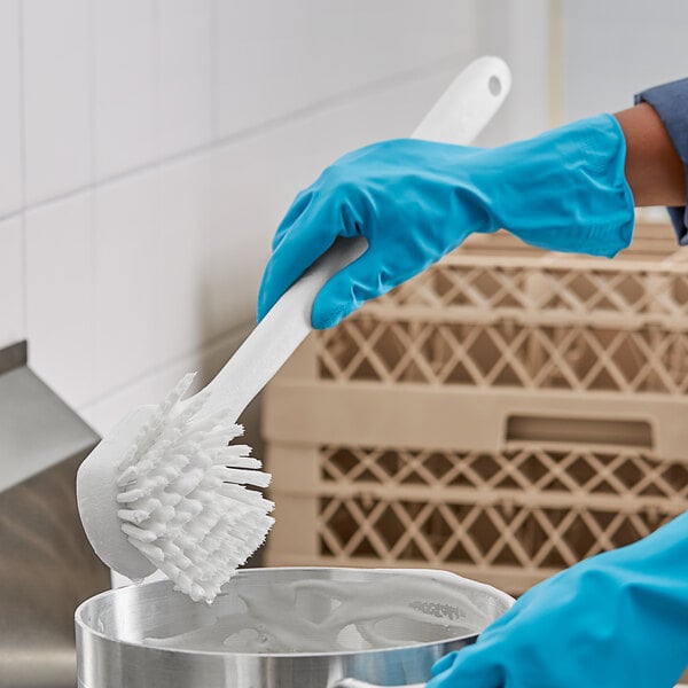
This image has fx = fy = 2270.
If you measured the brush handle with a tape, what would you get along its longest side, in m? 0.28
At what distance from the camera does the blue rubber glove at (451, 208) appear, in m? 1.51
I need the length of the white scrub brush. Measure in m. 0.35
